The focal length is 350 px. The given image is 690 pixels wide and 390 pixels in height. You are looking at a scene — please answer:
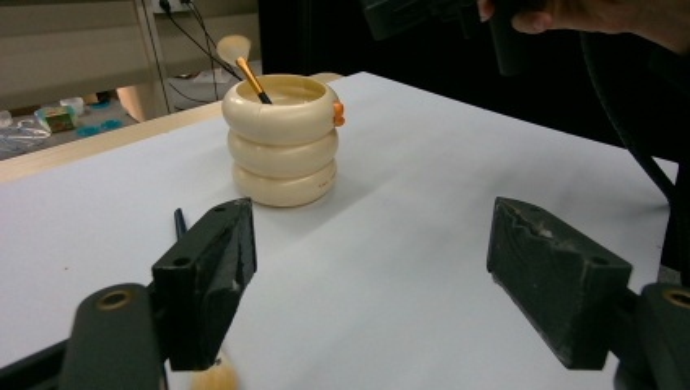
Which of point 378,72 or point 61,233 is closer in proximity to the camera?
point 61,233

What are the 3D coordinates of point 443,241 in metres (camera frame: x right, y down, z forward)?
(0.087, 0.040, 0.310)

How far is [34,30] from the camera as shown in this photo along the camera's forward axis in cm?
118.9

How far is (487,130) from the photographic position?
1.664 ft

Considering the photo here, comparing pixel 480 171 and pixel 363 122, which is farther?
pixel 363 122

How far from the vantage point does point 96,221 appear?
304mm

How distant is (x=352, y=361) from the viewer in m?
0.215

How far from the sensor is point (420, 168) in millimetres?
410

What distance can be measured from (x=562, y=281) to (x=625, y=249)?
335mm

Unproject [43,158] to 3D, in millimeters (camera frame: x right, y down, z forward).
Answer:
(-359, -45, 417)

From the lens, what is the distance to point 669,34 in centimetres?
26.3

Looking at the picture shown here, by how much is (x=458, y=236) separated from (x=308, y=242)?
133mm

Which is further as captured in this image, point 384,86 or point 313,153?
point 384,86

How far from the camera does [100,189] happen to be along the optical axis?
34.2cm

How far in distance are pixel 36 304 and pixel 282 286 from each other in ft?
0.533

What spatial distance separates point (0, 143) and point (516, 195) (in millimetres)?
2211

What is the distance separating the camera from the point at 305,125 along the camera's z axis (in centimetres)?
28.4

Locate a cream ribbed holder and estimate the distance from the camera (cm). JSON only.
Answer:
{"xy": [280, 147], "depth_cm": 29.3}
